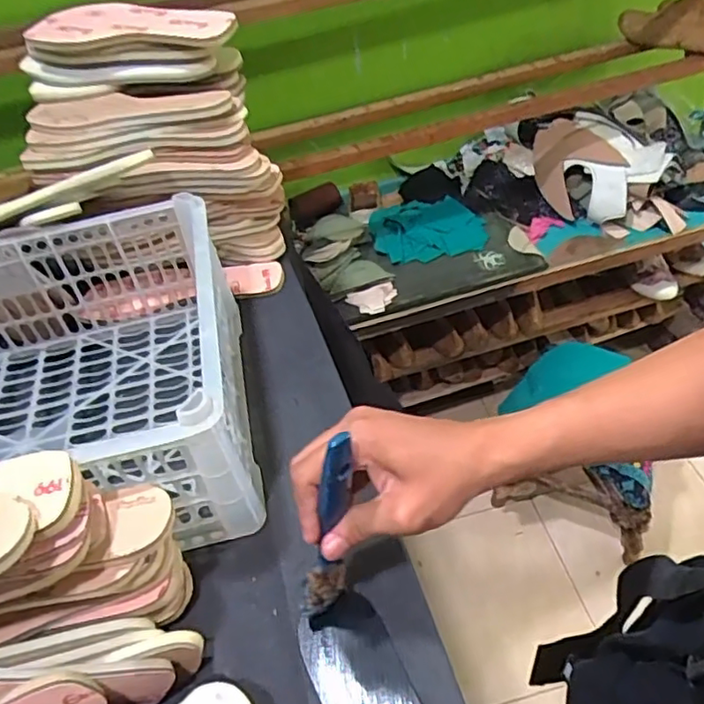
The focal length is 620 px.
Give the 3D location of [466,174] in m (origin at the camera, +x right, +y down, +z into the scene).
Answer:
(0.244, -0.379, 1.304)

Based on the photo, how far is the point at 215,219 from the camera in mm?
731

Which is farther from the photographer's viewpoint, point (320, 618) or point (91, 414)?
point (91, 414)

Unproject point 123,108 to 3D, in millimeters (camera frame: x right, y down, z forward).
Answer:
(-246, -263, 672)

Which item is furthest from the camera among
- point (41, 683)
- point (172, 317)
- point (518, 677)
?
point (518, 677)

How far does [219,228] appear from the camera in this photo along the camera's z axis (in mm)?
739

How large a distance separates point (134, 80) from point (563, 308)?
0.94 m

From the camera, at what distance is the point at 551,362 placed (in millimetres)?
1301

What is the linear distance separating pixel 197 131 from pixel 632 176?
79.3 cm

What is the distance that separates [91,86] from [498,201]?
2.549 ft

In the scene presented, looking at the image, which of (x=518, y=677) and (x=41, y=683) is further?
(x=518, y=677)

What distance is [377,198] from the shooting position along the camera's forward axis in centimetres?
133.2

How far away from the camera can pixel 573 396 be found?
389mm

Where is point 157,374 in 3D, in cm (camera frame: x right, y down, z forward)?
(-20.2, 2.3, 64.6)

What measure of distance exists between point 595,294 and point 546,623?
69.6 centimetres

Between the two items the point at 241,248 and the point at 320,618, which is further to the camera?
the point at 241,248

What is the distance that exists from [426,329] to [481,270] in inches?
7.45

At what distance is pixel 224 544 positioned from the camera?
0.51 m

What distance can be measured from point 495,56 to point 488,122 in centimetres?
35.0

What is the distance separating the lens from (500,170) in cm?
125.5

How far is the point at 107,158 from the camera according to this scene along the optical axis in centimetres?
67.6

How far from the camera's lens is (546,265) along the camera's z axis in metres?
1.08

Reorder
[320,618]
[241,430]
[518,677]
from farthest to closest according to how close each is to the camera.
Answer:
[518,677] > [241,430] > [320,618]
